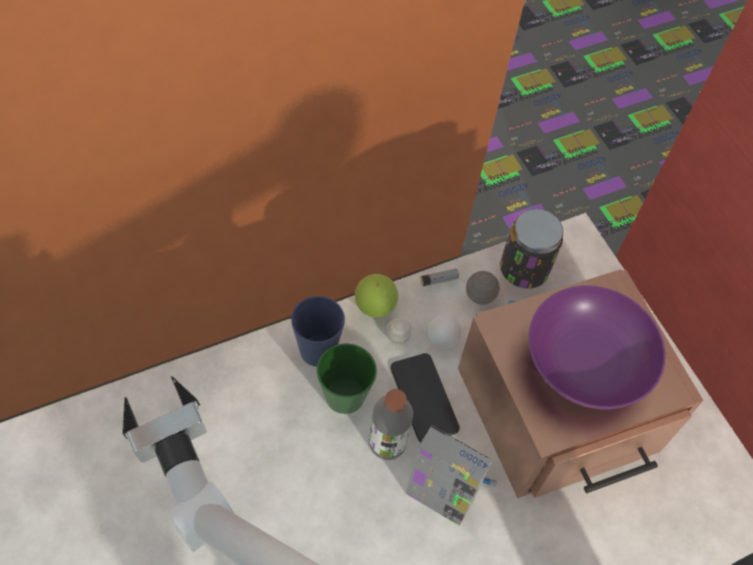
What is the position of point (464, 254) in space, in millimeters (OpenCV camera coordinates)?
(226, -71, 2377)

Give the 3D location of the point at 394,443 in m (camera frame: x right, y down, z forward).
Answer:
(0.027, 0.238, 1.362)

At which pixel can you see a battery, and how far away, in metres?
[440, 277], 1.574 metres

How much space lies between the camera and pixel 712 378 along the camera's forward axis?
5.778ft

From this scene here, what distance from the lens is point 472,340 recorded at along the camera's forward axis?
139.5cm

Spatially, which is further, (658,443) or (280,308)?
(280,308)

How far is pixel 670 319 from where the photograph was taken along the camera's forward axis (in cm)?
183.1

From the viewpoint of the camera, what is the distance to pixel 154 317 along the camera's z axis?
2.00m

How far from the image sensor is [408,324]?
1.50m

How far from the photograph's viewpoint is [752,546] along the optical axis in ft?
4.53

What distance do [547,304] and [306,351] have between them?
380 millimetres

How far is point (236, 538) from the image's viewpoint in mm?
1082

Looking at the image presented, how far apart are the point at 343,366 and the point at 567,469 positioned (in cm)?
37.8

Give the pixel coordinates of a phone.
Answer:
(424, 395)

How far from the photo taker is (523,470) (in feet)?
4.38

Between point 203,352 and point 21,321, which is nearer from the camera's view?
point 203,352

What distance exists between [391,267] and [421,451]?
3.522 feet

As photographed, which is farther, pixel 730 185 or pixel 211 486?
pixel 730 185

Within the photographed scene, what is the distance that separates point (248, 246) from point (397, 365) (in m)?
0.57
